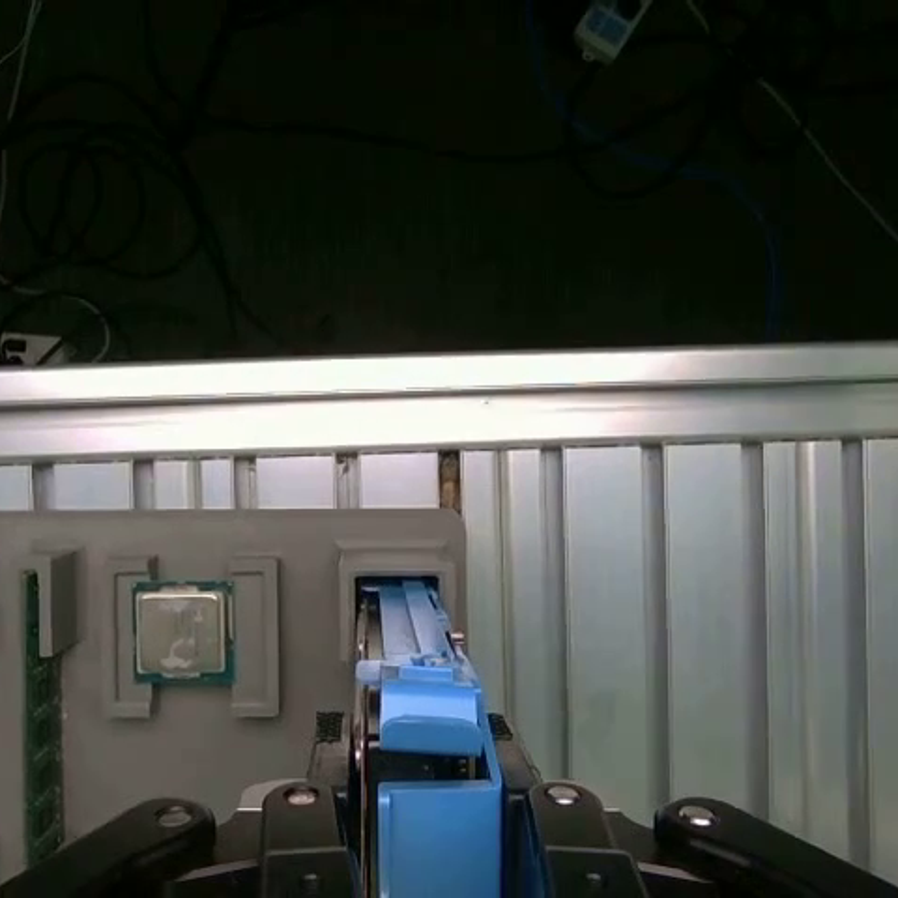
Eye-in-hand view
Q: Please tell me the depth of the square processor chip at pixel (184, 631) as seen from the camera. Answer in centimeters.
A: 26.9 cm
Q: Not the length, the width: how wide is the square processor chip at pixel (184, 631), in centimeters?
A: 3.4 cm
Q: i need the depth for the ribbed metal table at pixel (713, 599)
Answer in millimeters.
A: 290 mm
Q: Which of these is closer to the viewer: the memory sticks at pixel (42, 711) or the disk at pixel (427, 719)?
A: the disk
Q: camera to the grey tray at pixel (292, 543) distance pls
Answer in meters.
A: 0.281 m
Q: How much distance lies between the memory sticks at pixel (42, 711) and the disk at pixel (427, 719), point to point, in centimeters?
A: 19.1 cm
